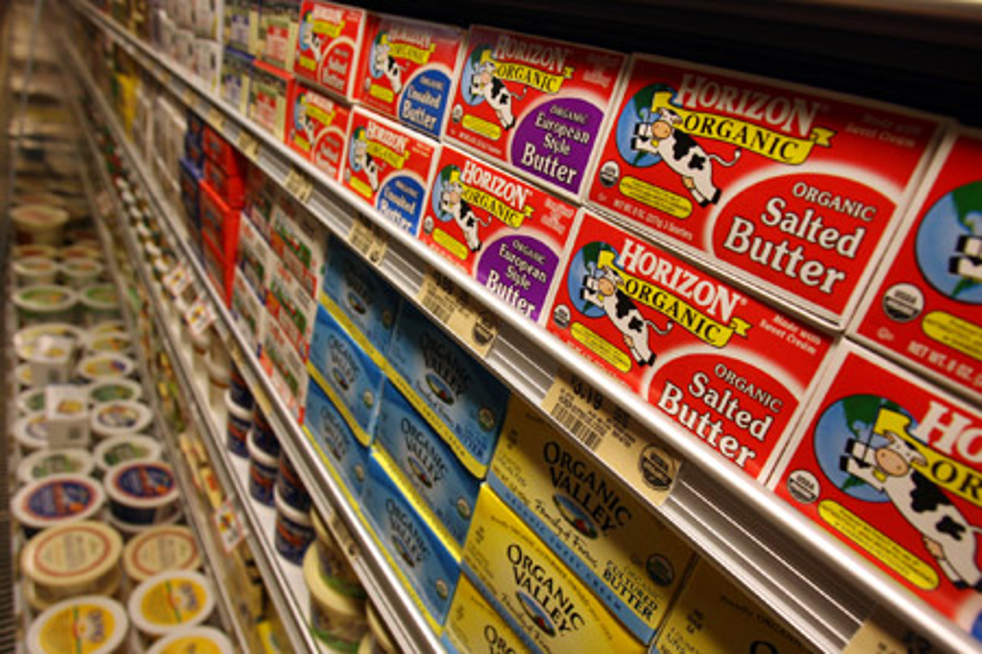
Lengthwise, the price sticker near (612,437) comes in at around 60 millimeters.
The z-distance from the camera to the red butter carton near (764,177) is 225 millimeters.
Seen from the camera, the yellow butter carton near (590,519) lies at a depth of 298 millimeters.
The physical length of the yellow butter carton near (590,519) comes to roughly 107 millimeters.
